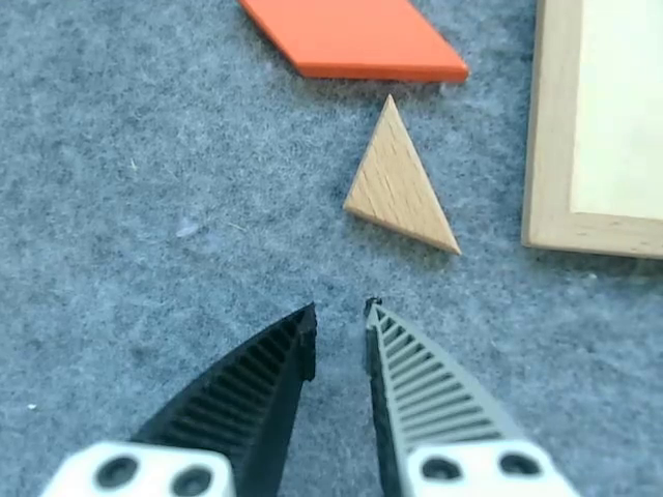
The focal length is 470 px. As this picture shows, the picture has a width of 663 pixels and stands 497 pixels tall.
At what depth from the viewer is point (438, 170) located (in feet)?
0.446

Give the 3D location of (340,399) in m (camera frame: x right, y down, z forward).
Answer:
(0.003, 0.042, 0.134)

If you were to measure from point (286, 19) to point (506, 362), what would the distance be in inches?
4.54

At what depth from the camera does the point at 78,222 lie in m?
0.152

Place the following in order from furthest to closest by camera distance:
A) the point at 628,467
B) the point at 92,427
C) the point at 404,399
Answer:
the point at 92,427, the point at 628,467, the point at 404,399

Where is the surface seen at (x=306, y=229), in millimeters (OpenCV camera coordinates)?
(-7, -7, 141)

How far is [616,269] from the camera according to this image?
126 mm

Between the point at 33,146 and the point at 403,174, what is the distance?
0.407 ft

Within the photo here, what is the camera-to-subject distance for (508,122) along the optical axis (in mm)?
134

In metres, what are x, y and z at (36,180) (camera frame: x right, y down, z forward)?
(-0.097, -0.024, 0.157)

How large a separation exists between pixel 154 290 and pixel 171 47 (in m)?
0.079

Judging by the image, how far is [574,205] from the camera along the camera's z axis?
12.6cm

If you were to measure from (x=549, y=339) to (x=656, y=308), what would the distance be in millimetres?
28

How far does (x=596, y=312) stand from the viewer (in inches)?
4.95

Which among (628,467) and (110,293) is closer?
(628,467)

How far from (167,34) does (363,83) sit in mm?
67

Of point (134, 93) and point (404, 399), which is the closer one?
point (404, 399)

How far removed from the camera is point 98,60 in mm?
157

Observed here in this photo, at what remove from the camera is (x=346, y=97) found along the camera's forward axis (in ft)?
0.469

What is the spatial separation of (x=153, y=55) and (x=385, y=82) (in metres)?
0.076

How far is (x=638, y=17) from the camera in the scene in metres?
0.130

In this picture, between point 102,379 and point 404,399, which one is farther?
point 102,379

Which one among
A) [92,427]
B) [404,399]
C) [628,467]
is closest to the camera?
[404,399]
